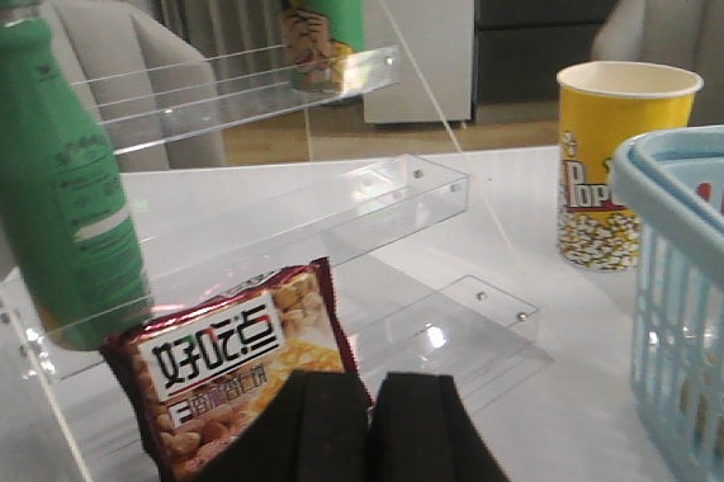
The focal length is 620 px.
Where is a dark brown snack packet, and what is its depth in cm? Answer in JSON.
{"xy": [200, 368], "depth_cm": 34.8}
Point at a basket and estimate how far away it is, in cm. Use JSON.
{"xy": [714, 221], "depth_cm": 29.2}
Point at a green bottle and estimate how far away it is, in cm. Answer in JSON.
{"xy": [48, 168], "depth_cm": 31.2}
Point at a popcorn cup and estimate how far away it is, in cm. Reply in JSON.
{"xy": [613, 100], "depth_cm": 52.2}
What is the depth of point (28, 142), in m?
0.31
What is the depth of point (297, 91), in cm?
47.2
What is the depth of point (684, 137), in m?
0.40
